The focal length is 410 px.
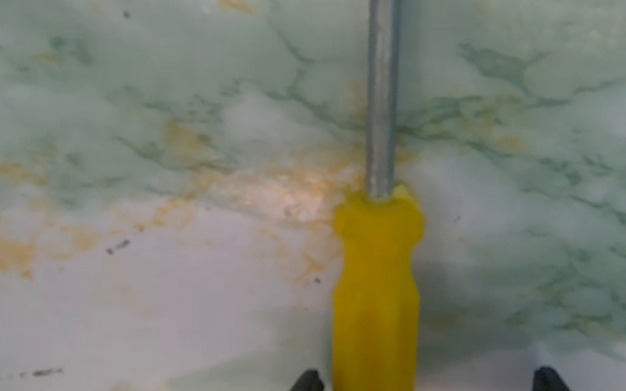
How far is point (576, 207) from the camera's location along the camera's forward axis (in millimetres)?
74

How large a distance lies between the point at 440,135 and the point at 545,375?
5.4cm

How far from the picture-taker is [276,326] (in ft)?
0.345

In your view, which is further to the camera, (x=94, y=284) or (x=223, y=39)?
(x=94, y=284)

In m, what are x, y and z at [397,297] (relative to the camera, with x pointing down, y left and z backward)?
(0.018, -0.017, -0.079)

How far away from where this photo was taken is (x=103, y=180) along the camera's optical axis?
0.100 meters

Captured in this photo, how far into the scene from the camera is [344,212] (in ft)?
0.262

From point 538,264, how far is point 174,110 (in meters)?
0.081

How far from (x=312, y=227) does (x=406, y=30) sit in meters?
0.044

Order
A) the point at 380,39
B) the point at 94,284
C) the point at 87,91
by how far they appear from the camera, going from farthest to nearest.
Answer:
the point at 94,284 → the point at 87,91 → the point at 380,39

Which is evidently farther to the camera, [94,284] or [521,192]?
[94,284]

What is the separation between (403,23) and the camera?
70 mm

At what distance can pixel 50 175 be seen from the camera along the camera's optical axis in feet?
0.336

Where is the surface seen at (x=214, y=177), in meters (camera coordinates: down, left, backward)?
(-0.004, 0.019, -0.093)

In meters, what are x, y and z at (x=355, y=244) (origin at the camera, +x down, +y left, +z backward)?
(0.009, -0.009, -0.078)

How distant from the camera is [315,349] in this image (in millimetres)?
105

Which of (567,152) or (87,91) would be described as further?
(87,91)

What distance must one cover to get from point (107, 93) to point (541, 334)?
10.4cm

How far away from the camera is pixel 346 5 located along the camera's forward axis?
7.1cm

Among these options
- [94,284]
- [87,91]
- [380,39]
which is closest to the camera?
[380,39]

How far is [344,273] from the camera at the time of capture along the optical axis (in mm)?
82

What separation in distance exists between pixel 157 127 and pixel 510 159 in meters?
0.071
